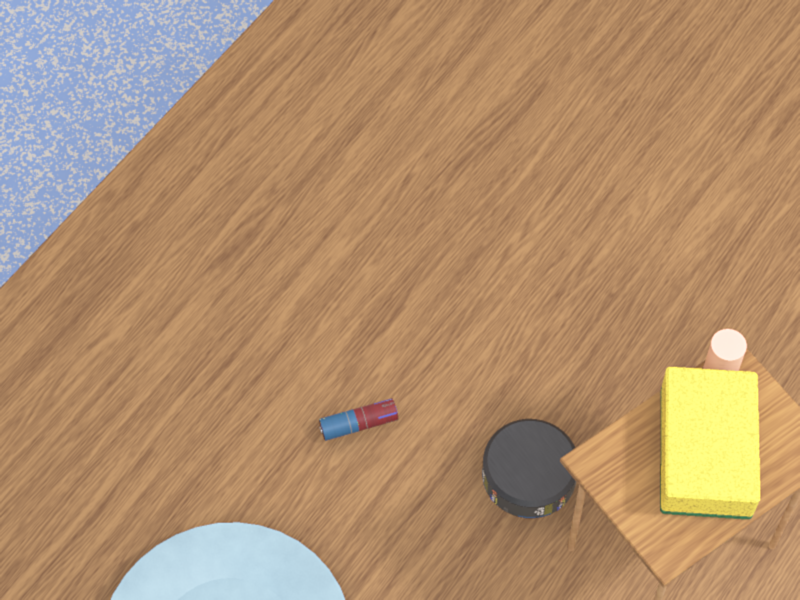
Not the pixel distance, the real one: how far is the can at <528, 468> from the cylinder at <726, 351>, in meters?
0.26 m
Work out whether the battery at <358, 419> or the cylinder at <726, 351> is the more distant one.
The battery
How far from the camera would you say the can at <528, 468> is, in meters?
1.57 m
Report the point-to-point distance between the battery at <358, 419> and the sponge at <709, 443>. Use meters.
0.37 m
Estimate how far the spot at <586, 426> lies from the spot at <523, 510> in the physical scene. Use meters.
0.11 m
